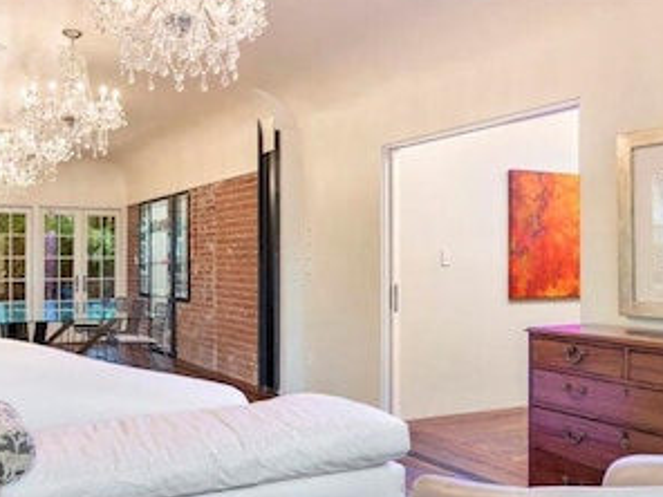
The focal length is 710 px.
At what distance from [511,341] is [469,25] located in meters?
2.72

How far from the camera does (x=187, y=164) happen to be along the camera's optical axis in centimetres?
760

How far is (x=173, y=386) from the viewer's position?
10.6ft

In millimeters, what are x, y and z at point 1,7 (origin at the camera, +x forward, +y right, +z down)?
(3497, -1718, -1250)

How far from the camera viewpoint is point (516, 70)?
3.99 metres

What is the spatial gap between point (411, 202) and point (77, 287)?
5.72m

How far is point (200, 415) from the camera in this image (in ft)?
9.38

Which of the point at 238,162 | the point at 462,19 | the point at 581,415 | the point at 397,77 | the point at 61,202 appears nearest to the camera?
the point at 581,415

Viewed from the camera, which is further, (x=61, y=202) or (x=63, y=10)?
(x=61, y=202)

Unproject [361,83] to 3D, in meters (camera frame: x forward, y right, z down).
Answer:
(4.85, 0.18, -1.11)

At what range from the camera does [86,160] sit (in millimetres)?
9073

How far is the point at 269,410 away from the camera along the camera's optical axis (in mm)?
2930

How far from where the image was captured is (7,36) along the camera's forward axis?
13.0 feet

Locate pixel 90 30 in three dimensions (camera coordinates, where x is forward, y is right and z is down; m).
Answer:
(3.94, -1.39, -1.26)

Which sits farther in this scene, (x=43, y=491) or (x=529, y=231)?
(x=529, y=231)

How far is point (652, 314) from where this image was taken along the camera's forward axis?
3300 mm

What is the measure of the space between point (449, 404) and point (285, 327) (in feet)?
4.67

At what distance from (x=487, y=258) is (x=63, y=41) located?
339 centimetres

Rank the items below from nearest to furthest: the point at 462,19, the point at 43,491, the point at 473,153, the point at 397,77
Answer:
the point at 43,491 < the point at 462,19 < the point at 397,77 < the point at 473,153

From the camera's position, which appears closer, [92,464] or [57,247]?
[92,464]

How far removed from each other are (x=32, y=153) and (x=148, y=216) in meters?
3.48

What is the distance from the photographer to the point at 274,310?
19.1 ft

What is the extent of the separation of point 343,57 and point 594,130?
1567 millimetres
